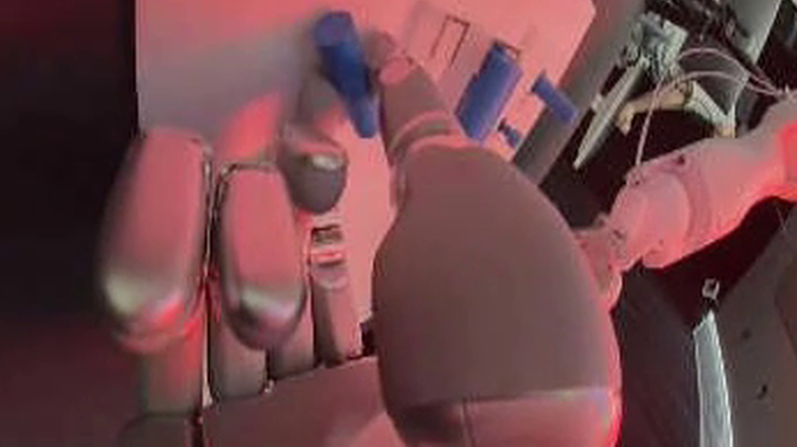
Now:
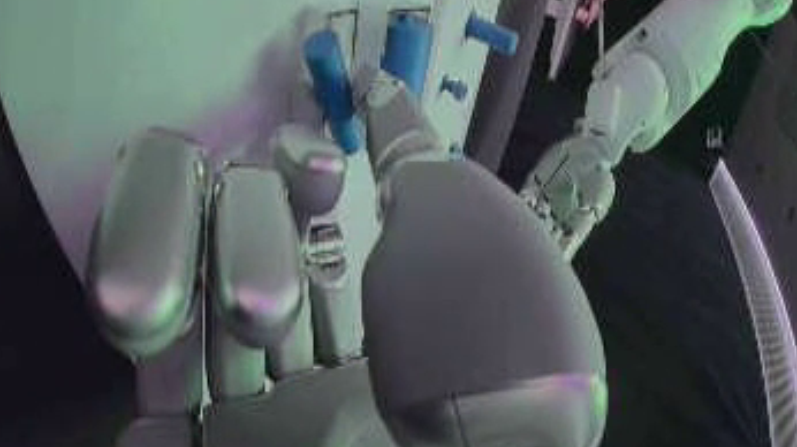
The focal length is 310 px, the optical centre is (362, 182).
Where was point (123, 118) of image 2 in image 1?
[244, 7]
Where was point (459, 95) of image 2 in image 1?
[512, 141]
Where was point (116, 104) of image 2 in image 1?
out of view
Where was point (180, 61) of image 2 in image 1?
out of view
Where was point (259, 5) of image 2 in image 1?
out of view
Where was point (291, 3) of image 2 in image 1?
out of view
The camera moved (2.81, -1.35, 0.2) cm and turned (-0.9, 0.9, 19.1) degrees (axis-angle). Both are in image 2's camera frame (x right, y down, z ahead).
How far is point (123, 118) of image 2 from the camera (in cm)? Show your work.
Same point in image 1: (244, 7)
Lens distortion: too large to triangulate
Estimated depth ≈ 8.3 cm
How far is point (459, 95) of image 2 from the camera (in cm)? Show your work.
Same point in image 1: (512, 141)
Lens distortion: too large to triangulate
Estimated depth ≈ 24.1 cm
